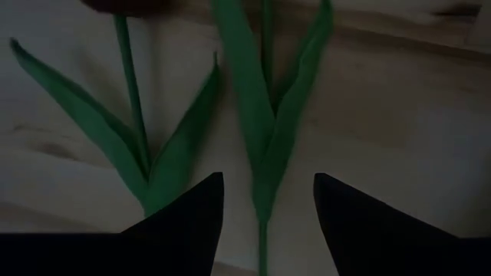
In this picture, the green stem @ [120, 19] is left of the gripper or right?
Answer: Left, judging by the image.
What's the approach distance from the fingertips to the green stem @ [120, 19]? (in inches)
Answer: I'd say 0.7 in.
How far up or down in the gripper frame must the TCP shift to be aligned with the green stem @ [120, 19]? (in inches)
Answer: It's 2.6 in up.
